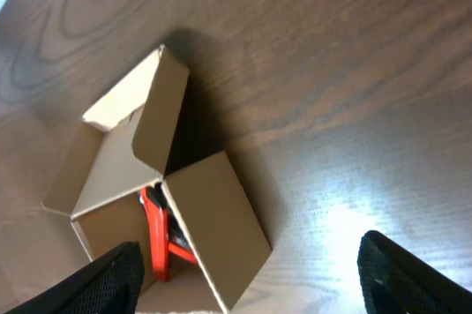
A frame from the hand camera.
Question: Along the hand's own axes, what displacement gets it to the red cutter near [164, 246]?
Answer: 95 mm left, 174 mm down and 201 mm forward

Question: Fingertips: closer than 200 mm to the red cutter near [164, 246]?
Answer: no

